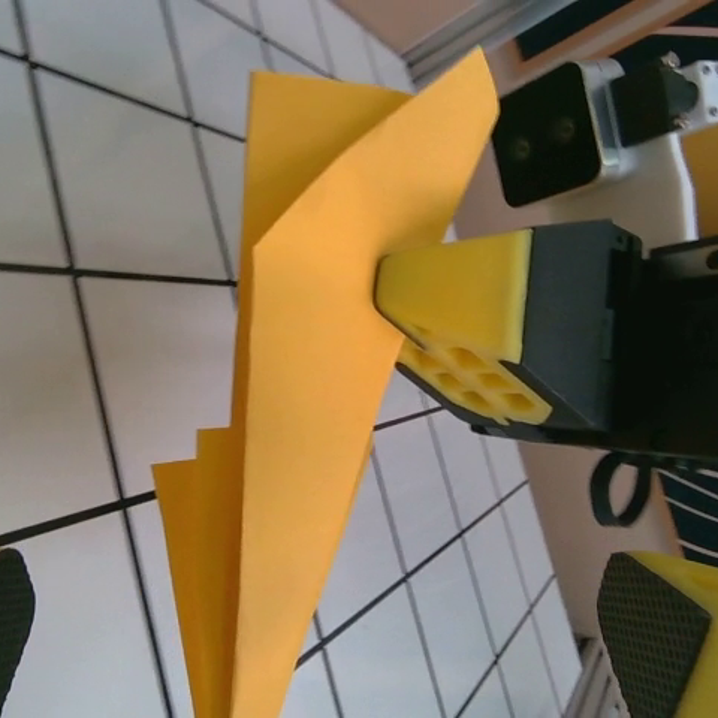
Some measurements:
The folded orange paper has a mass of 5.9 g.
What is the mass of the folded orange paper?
The mass of the folded orange paper is 5.9 g.
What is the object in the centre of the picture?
It is a folded piece of paper that resembles a paper plane.
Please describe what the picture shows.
A robotic gripper with yellow and black fingers is near a folded orange paper object, above a white surface marked with a grid of dark lines.
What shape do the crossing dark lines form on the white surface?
The crossing lines form four-sided, grid-like cells.
Estimate how much forward motion is left before the fingertips draw even with the paper plane at pixel (310, 421). Use cm.
5cm
